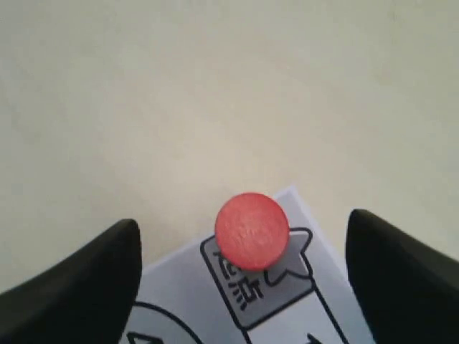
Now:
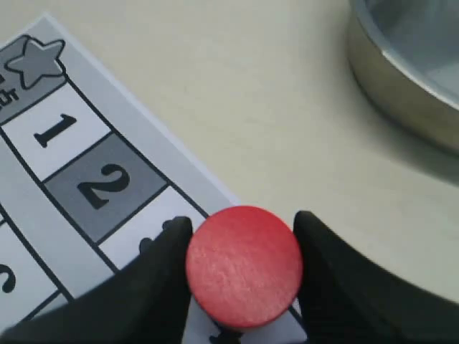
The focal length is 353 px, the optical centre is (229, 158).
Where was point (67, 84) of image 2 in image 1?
[314, 293]
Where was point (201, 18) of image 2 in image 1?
out of view
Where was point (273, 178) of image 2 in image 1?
out of view
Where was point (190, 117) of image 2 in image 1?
out of view
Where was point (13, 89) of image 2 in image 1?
[259, 283]
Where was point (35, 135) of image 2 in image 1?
out of view
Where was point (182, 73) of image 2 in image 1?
hidden
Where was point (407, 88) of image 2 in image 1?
out of view
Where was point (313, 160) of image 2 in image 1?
out of view
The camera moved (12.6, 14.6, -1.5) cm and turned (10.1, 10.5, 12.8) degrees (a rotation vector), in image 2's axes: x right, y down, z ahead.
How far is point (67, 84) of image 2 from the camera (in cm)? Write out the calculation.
Same point in image 1: (314, 293)
Lens distortion: small
With the camera's turn undone = (314, 293) rotated by (-10.1, -10.5, -12.8) degrees = (288, 347)
Disparity in y = 347 - 84 = 263 px
Pixels from centre = 347 - 158 = 189 px
Depth = (focal length * move down - pixels from centre * move ahead) / disparity = (353 * 14.6 - 189 * (-1.5)) / 263 = (5153.8 - (-283.5)) / 263 = 5437.3 / 263 = 20.7 cm
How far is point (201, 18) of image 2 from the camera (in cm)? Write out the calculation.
Same point in image 1: out of view, so can't triangulate
Depth by eye: about 23.7 cm
